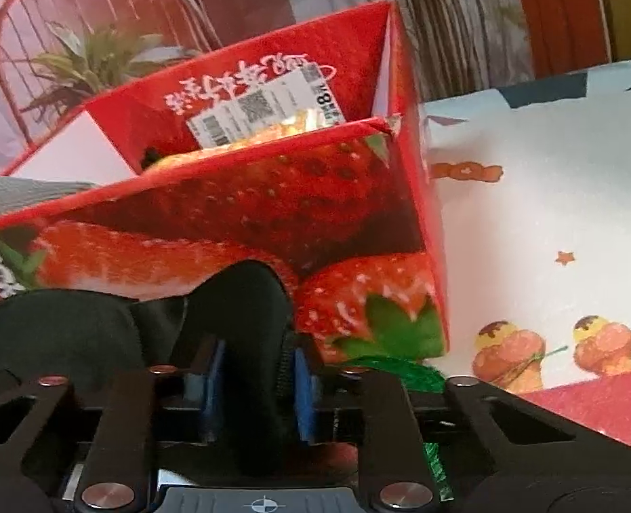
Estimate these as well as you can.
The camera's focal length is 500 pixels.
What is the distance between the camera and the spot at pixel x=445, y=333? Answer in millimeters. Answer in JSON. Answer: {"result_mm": 242}
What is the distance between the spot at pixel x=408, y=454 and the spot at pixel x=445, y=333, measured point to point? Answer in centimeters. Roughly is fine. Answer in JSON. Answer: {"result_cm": 18}
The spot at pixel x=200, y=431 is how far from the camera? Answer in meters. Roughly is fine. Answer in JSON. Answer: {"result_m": 0.09}
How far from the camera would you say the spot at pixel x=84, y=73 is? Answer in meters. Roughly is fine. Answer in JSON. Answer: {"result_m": 0.69}
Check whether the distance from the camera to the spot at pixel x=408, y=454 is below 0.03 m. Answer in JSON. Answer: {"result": false}
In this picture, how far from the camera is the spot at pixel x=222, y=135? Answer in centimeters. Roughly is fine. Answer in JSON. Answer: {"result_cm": 44}
